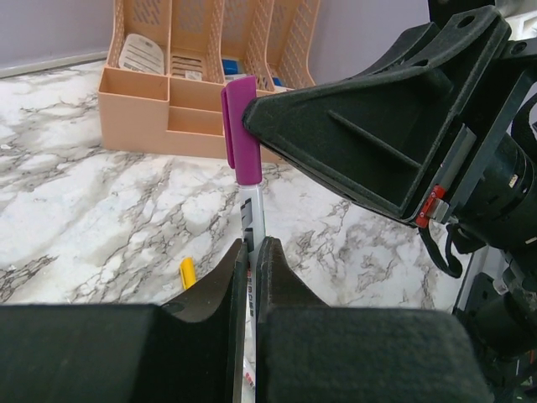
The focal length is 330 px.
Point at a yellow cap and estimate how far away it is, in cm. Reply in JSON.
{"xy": [187, 270], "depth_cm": 35.5}
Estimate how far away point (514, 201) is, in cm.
18.4
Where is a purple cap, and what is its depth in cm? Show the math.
Position in the image: (241, 144)
Endpoints: (237, 80), (245, 184)
Size in the image = sqrt((245 - 237)**2 + (184 - 80)**2) = 104 px
True size ~ 4.1 cm
Distance = focal length * true size / size in the image = 330 * 4.1 / 104 = 13.0 cm
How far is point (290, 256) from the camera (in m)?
0.419
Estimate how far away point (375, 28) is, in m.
0.590
